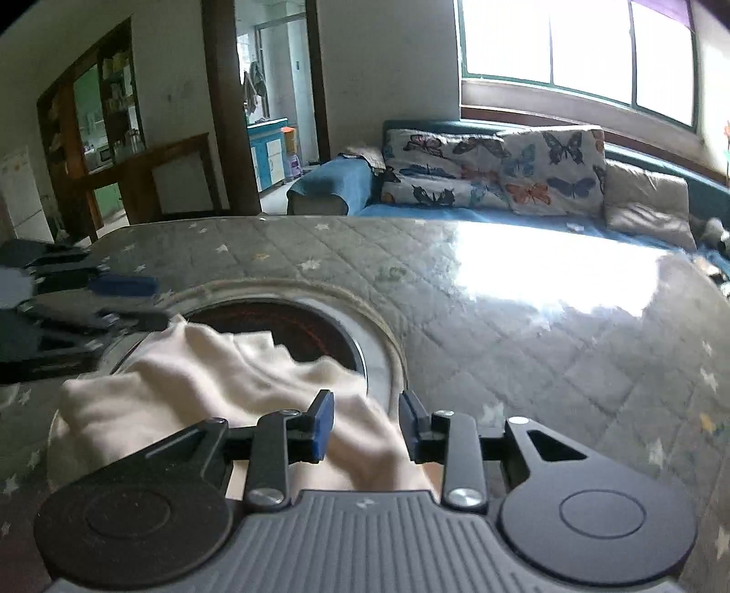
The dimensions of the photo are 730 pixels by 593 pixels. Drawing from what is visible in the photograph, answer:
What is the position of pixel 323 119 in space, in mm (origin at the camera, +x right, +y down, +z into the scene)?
(-251, -1185, 1783)

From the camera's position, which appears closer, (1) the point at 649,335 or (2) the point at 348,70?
(1) the point at 649,335

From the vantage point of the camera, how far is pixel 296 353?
26.7 centimetres

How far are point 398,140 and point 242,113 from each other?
52.53 inches

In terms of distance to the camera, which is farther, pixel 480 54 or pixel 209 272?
pixel 480 54

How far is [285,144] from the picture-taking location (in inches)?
124.87

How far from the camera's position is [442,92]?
152.6 cm

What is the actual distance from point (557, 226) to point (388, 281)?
125.9cm

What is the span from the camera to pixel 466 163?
146.8 cm

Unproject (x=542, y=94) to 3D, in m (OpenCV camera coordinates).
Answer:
(1.224, -1.535, 1.734)

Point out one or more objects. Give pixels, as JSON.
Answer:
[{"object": "cream cloth", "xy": [205, 379]}, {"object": "bright window", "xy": [570, 49]}, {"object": "blue sofa", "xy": [410, 212]}]

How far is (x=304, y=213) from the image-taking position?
1.236 metres

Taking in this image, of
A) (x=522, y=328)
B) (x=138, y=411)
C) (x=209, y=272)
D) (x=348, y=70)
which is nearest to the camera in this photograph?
(x=138, y=411)

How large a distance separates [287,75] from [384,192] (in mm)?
3087

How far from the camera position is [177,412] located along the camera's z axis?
173 millimetres

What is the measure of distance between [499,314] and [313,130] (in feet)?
14.635

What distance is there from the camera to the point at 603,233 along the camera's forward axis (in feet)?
3.924

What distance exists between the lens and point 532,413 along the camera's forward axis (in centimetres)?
19.9
